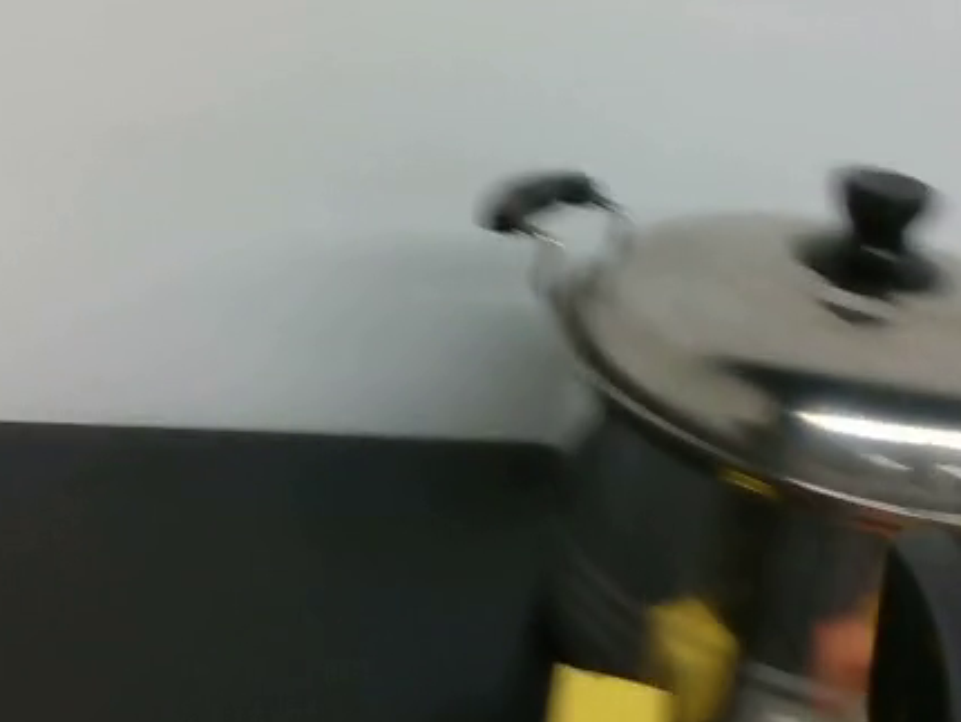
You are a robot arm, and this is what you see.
Is the strip of image to the left of the lid wider than the strip to its right?
Answer:
yes
To group a napkin with the lid, which side of the photo, left or right, should it be placed on?
Answer:
right
If this photo were placed immediately to the left of another photo, would the black knob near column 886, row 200 be closer to the join than to this photo's outer edge?
Answer:
yes
Which is nearer to bumping into the top border of the picture: the black knob or the lid?
Answer:
the black knob
